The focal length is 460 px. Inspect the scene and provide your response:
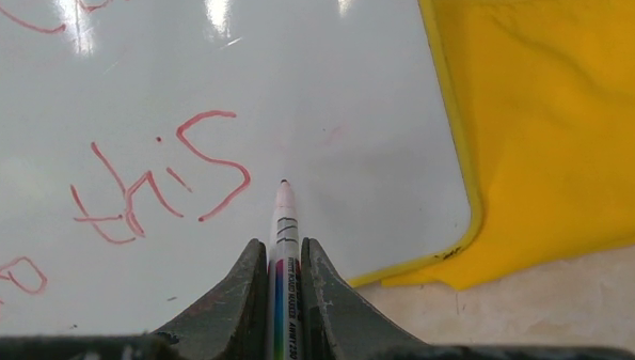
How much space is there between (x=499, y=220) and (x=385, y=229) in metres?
0.06

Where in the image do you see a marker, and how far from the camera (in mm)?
(285, 236), 153 mm

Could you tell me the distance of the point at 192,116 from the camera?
0.21 metres

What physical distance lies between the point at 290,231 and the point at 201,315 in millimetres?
77

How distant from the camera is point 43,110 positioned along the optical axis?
0.21m

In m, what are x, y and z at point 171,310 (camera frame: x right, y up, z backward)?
(-0.083, -0.074, -0.258)

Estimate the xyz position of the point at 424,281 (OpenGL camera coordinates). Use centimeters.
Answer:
(5.9, -5.6, -25.6)

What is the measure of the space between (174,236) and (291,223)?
99 millimetres

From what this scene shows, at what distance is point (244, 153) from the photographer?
0.22 m

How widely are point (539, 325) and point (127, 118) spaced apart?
23.4cm

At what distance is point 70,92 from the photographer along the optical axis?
8.07 inches

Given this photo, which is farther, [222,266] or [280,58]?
[222,266]

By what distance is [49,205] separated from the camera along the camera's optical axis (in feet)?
0.75

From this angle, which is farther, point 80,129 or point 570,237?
point 570,237

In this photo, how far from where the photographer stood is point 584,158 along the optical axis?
23.9 cm

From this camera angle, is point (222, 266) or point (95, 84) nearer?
point (95, 84)

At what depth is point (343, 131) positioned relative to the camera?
21.7cm

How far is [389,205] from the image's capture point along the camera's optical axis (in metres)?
0.23
